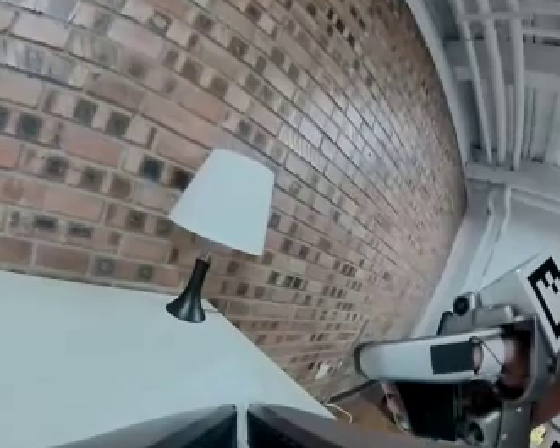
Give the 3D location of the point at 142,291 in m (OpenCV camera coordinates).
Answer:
(-0.335, 0.159, 0.553)

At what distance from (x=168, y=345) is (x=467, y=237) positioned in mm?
3619

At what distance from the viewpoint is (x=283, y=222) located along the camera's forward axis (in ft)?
2.78

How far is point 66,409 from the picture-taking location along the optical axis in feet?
0.54

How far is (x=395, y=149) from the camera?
1277mm

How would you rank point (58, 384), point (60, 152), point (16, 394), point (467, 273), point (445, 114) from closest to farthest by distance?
1. point (16, 394)
2. point (58, 384)
3. point (60, 152)
4. point (445, 114)
5. point (467, 273)

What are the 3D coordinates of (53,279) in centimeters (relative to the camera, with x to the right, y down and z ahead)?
(-47.1, 9.7, 40.0)

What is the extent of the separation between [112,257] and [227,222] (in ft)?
0.95

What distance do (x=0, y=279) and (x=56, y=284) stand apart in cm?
11.3

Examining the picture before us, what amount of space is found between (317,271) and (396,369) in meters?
0.90

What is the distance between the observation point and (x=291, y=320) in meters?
1.01

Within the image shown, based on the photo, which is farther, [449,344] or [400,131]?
[400,131]

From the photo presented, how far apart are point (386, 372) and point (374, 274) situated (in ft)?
4.62

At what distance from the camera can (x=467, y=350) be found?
14.8 centimetres

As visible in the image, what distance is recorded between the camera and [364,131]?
1.06 m

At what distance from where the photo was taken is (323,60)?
821 mm

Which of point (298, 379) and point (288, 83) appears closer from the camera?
point (288, 83)

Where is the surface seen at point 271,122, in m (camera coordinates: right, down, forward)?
(-0.019, -0.291, 0.734)

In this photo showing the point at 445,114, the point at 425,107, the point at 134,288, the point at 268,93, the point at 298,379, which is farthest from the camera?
the point at 445,114

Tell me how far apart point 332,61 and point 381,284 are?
50.07 inches

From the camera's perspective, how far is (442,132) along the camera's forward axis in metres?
1.74

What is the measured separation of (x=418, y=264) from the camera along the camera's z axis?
2051 millimetres
